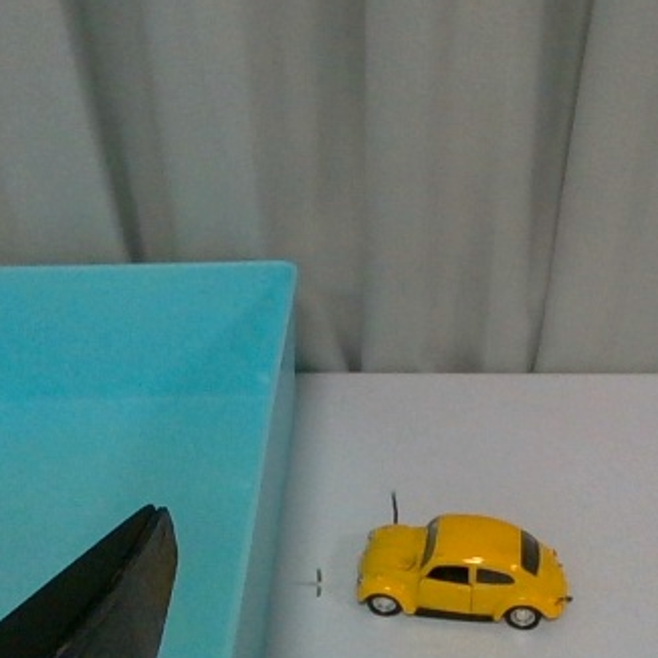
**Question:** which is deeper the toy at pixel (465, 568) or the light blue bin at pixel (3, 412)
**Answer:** the light blue bin

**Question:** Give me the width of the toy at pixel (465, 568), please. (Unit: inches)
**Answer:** 2.0 inches

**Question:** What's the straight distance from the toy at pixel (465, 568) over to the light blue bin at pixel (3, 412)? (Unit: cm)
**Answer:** 34.1 centimeters

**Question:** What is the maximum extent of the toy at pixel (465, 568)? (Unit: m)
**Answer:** 0.102 meters

